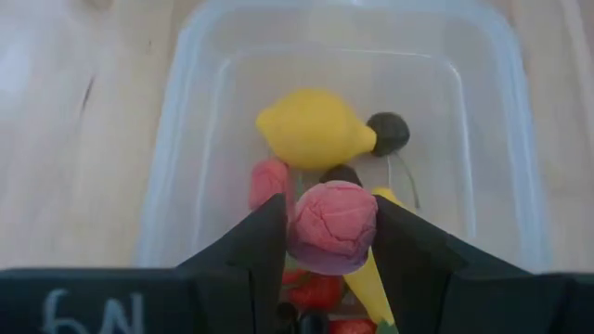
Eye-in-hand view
Quick one: the yellow lemon at (315, 131) or the pink ball at (333, 225), which is farther out from the camera?
a) the pink ball
b) the yellow lemon
b)
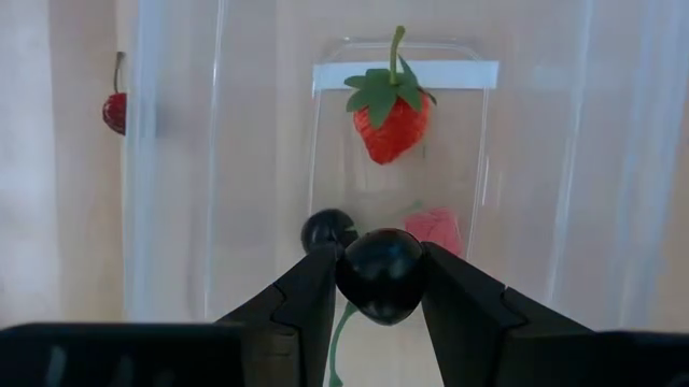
Quick one: the dark round berry at (379, 273) or pixel (48, 254), which is farther out from the camera?
a) the dark round berry at (379, 273)
b) pixel (48, 254)
b)
